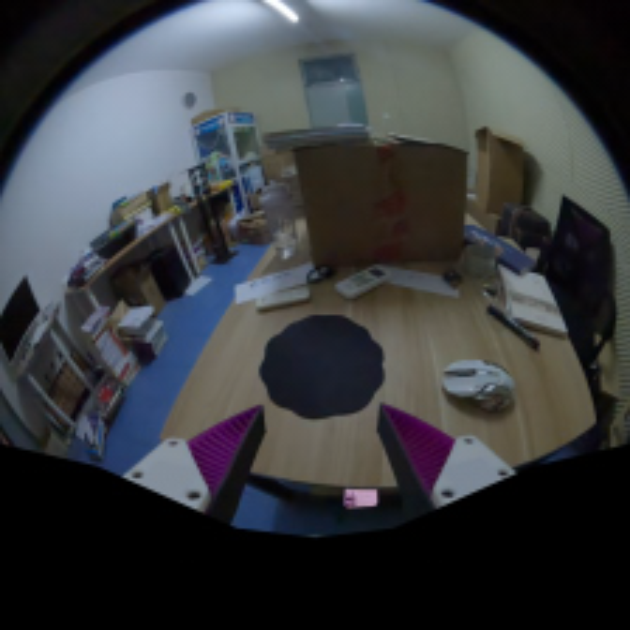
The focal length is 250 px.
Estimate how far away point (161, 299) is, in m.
2.01
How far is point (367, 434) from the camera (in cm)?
29.0
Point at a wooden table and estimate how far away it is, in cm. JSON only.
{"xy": [423, 338], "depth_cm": 40.2}
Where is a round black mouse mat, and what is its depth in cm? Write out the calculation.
Position in the image: (324, 364)
Endpoints: (260, 367), (381, 367)
Span in the image = 381 - 260 = 121 px
Physical span ≈ 20.0 cm
Distance = focal length × physical span / span in the image = 250 × 20.0 / 121 = 41.3 cm
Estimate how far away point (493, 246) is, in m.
0.58
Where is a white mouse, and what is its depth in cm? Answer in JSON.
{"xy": [476, 383], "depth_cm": 27.6}
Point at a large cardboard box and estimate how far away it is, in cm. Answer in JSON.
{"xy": [378, 198], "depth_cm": 50.3}
